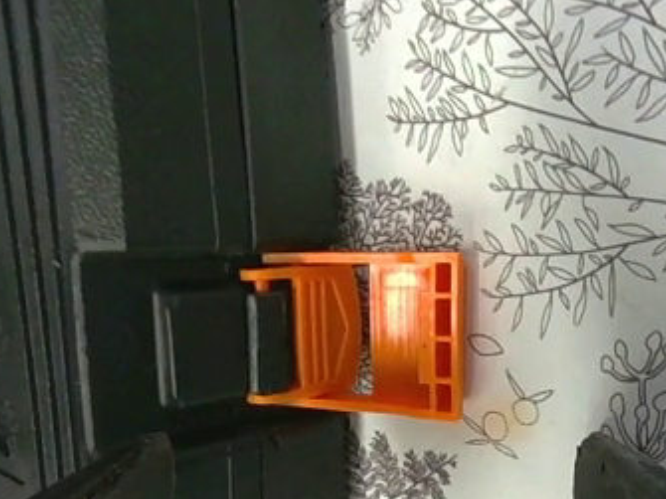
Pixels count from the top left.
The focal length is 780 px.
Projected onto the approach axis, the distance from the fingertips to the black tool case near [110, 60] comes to 2.2 inches.
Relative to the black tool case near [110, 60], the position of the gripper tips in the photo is lower.
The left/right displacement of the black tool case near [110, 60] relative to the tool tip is 2.0 inches left.
